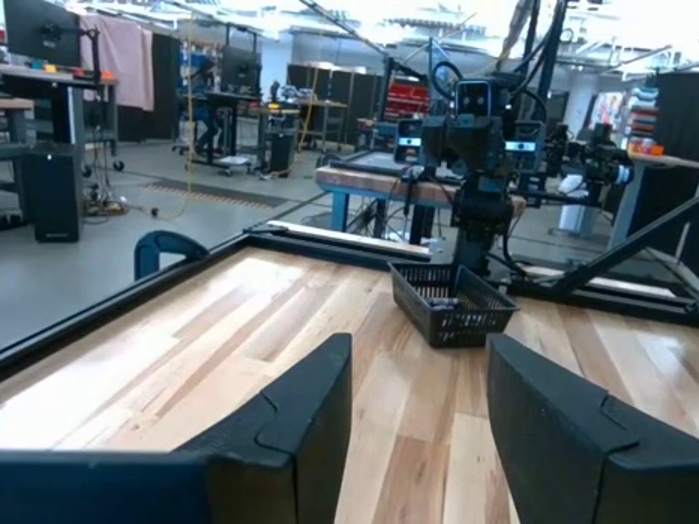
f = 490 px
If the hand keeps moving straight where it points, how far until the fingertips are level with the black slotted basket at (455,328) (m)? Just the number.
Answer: 0.394
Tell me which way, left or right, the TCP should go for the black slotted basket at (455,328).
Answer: right
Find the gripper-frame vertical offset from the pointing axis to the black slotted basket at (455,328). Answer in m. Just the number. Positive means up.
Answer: -0.186
